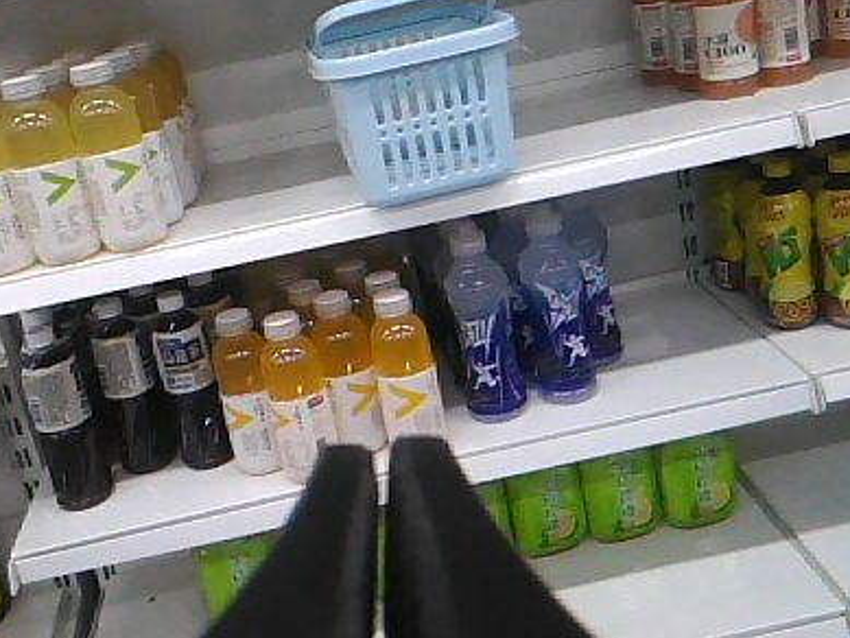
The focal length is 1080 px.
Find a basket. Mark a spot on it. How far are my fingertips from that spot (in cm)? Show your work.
Where the fingertips would meet: pixel (377, 513), depth ≈ 12.0 cm
Basket: pixel (409, 64), depth ≈ 98.5 cm
Forward = object depth - fingertip depth = 98.5 - 12.0 = 86.5 cm
Right of the fingertips ≈ 3.1 cm
Down from the fingertips ≈ -19.4 cm
Distance = sqrt(forward^2 + right^2 + down^2) = sqrt(86.5^2 + 3.1^2 + (-19.4)^2) = 88.7 cm
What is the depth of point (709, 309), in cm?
139.9
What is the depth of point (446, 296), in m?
1.196
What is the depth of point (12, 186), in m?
1.049
